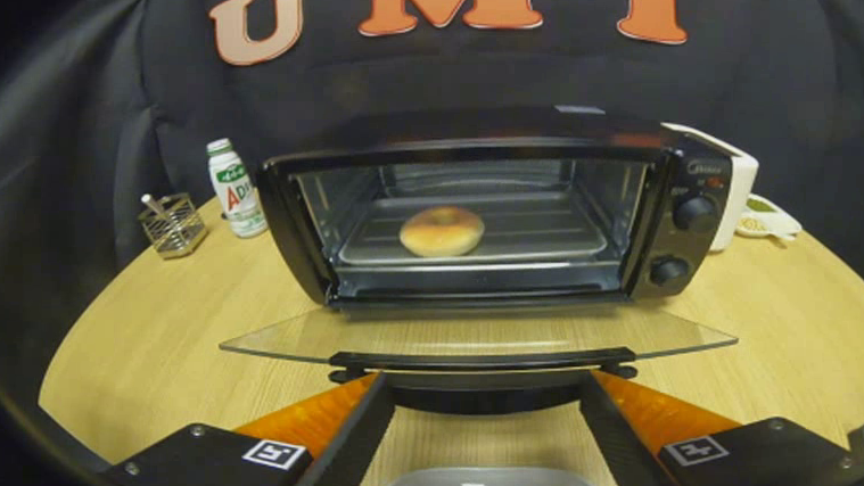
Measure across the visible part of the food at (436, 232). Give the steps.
True size ≈ 7.3 cm
Edges: (400, 232), (483, 232)
Apparent size = 483 - 400 = 83 px
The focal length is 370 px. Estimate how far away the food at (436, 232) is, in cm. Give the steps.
Distance from the camera = focal length × true size / apparent size = 370 × 7.3 / 83 = 32.5 cm
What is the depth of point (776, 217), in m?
0.512
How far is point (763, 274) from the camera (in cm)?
39.1
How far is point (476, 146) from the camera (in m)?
0.246
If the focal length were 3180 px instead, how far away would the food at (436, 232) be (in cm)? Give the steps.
Distance from the camera = focal length × true size / apparent size = 3180 × 7.3 / 83 = 279.7 cm
